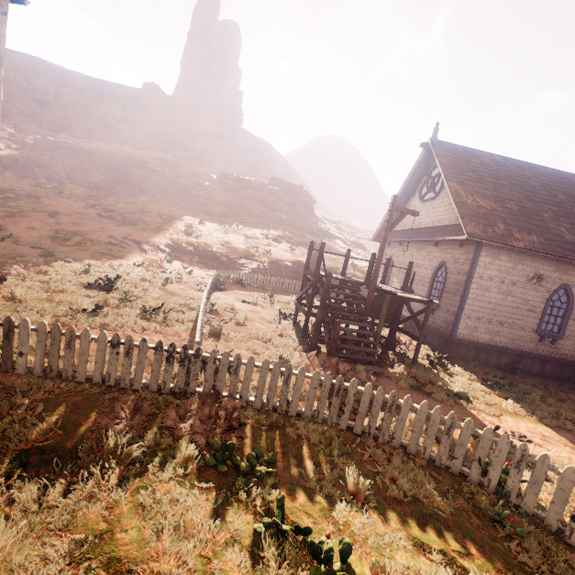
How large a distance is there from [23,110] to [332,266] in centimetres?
5472

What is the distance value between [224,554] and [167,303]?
956 centimetres

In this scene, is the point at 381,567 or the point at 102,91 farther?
the point at 102,91

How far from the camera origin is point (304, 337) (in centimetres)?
1067

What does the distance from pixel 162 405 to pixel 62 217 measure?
86.9ft

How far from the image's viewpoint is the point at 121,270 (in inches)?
633

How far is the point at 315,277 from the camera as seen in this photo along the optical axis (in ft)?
34.6

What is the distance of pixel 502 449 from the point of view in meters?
4.64

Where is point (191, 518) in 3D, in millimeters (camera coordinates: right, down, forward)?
(-1042, 2496, 3186)

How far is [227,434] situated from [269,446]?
794 mm

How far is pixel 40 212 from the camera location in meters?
23.9

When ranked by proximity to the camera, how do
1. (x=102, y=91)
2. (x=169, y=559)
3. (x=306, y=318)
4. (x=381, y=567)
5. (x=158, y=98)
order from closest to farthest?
(x=169, y=559), (x=381, y=567), (x=306, y=318), (x=102, y=91), (x=158, y=98)

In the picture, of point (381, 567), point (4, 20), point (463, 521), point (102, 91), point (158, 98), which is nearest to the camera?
point (381, 567)

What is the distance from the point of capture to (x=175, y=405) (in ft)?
17.3

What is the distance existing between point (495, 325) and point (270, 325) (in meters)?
9.16

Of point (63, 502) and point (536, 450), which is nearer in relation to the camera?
point (63, 502)

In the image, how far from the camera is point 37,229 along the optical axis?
20657mm

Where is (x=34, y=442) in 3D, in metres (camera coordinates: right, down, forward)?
(-3.45, 2.11, 4.01)

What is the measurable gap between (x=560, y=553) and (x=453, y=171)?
14.0 meters

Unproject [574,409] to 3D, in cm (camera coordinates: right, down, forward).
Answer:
(905, 384, 927)

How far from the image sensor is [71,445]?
4172mm

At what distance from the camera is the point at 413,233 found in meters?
16.6

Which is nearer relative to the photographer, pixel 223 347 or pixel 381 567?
pixel 381 567
